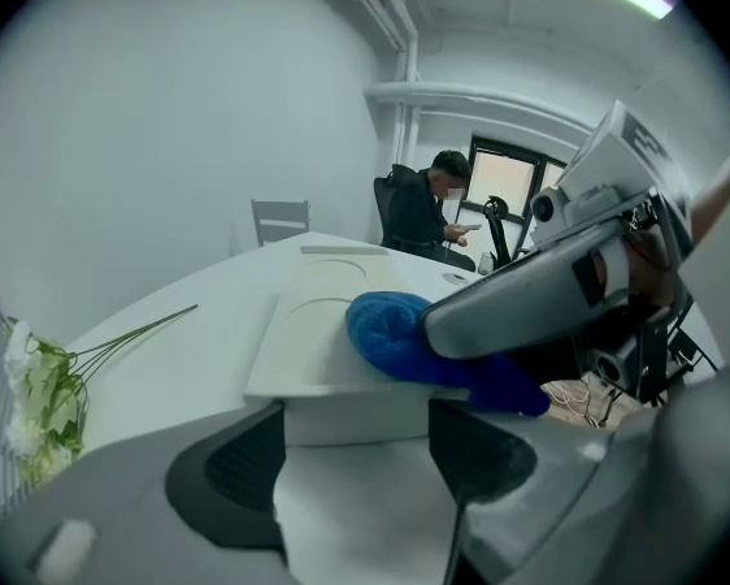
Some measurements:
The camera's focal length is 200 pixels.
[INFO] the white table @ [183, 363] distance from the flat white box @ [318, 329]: 19 centimeters
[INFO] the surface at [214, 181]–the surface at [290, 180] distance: 59 centimeters
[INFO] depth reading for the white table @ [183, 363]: 17 centimeters
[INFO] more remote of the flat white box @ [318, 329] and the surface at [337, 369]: The flat white box @ [318, 329]
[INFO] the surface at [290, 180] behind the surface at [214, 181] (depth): 48 centimeters
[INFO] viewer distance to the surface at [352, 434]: 12 centimeters
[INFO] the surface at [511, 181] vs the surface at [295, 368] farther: The surface at [511, 181]
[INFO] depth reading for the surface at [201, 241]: 87 centimeters
